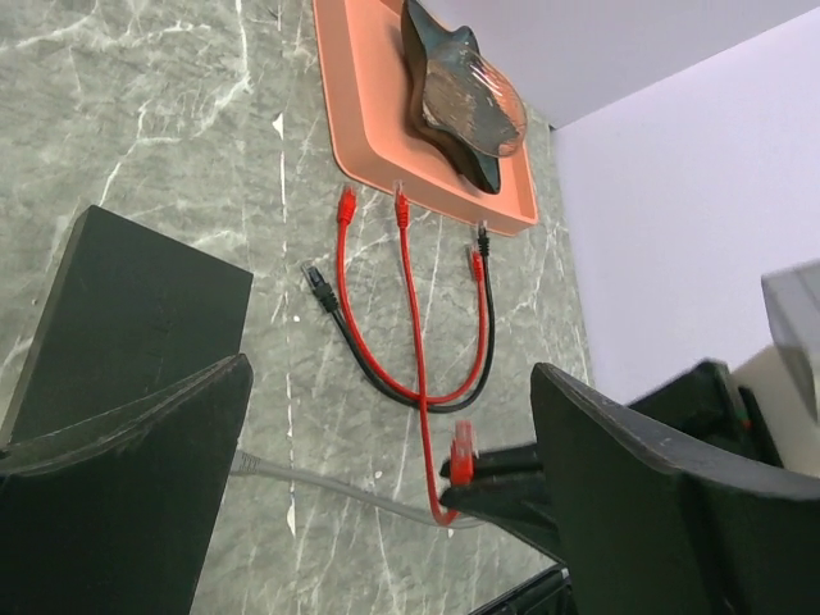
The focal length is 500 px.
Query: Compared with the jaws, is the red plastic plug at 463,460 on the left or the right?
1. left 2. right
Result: 2
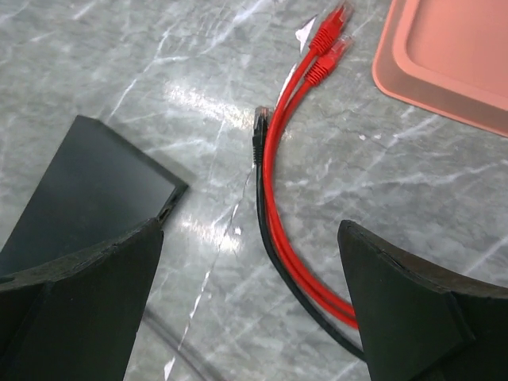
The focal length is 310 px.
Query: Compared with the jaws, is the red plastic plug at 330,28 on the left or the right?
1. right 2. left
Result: 1
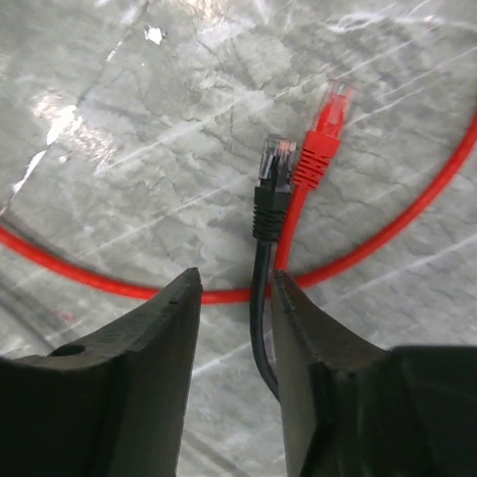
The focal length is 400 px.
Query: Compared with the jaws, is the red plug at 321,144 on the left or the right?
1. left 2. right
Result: 2
